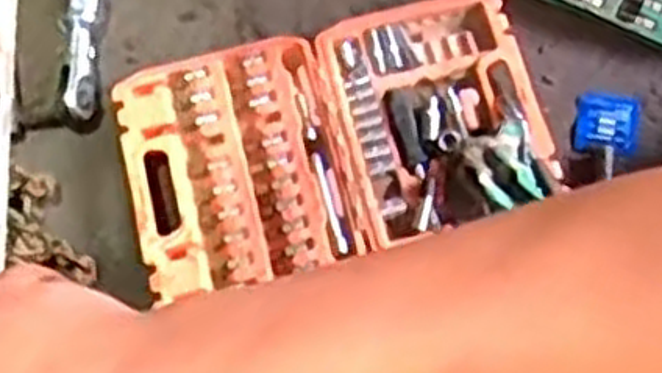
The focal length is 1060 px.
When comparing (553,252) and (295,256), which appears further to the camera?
(295,256)

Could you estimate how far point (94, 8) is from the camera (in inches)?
42.81

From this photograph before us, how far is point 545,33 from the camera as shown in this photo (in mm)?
1058

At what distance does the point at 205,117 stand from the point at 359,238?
0.635ft

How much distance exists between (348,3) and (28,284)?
2.468ft

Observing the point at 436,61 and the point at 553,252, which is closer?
the point at 553,252

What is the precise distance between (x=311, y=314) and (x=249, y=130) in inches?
26.90

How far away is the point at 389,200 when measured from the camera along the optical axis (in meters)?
1.013

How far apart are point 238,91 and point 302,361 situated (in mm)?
714

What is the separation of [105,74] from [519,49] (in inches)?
16.17

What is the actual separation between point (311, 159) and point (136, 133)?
0.169 meters

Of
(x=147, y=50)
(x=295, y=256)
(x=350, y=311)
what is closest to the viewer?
(x=350, y=311)

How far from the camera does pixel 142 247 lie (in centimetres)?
101.7

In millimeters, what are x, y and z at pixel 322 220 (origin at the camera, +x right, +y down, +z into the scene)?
(-7, 31, 1000)

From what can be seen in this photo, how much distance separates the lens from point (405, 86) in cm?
104.5

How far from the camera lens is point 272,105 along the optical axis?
104.5 centimetres

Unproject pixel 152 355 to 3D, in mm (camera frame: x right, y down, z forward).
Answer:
(-58, 55, 374)

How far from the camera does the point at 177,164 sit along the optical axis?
1036mm

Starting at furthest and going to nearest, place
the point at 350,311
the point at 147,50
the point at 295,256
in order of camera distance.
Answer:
the point at 147,50, the point at 295,256, the point at 350,311

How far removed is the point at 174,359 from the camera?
0.371 m

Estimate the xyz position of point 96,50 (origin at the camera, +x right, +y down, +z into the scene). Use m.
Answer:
(-0.229, -0.135, 1.084)

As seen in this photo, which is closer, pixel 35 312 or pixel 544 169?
pixel 35 312

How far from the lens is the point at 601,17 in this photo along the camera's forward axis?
1056 millimetres
